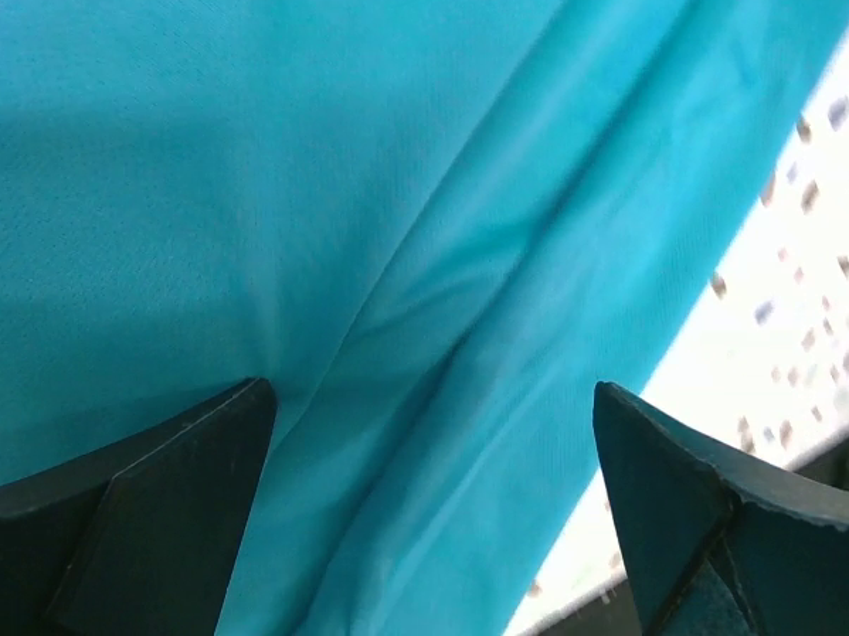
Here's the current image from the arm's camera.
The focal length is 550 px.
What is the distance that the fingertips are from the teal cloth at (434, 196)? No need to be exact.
roughly 6 centimetres
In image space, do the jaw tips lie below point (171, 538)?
no
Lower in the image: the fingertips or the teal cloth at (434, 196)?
the fingertips
